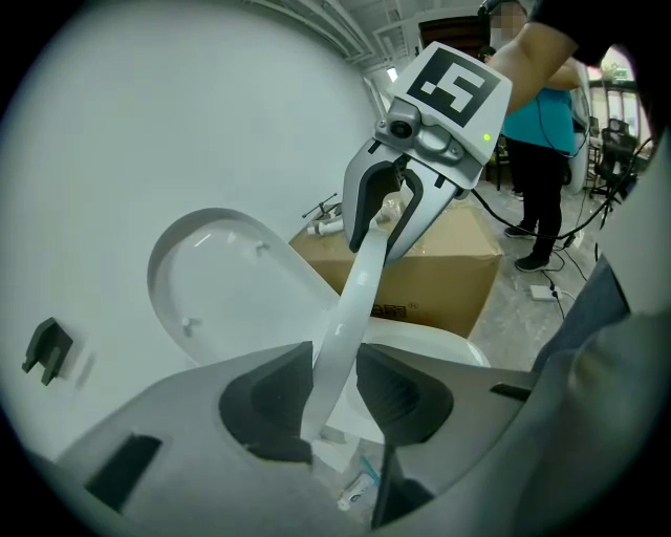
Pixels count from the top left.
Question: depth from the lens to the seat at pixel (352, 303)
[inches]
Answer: It's 4.4 inches away.

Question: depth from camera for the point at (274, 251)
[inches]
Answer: Roughly 17.2 inches.

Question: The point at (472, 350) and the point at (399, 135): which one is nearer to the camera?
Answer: The point at (399, 135) is nearer the lens.

